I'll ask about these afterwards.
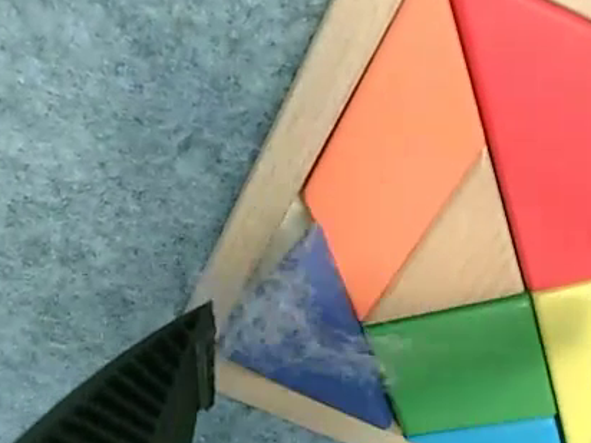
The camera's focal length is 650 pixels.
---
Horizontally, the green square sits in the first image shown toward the right.
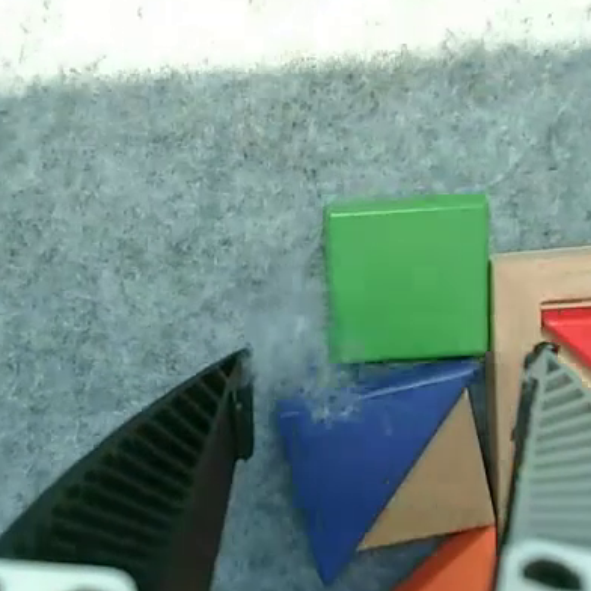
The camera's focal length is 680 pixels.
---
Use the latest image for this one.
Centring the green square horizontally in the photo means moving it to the left.
